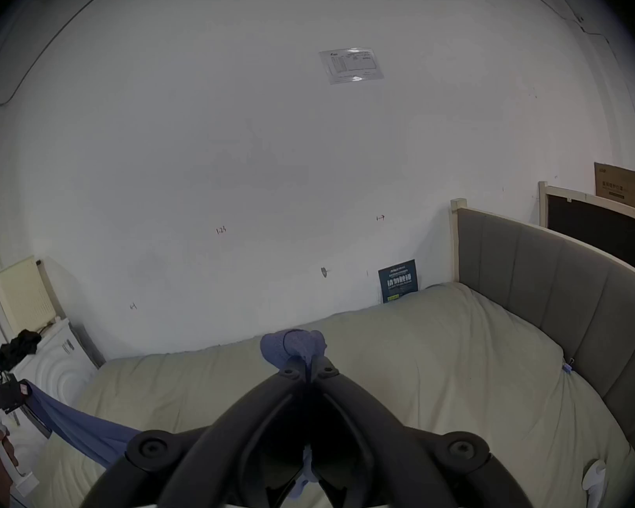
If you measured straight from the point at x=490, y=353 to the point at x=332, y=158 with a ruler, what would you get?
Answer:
About 82.8 cm
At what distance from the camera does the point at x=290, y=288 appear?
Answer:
About 91.6 cm
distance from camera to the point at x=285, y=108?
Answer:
About 71.8 cm
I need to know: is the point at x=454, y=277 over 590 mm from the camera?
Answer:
Yes
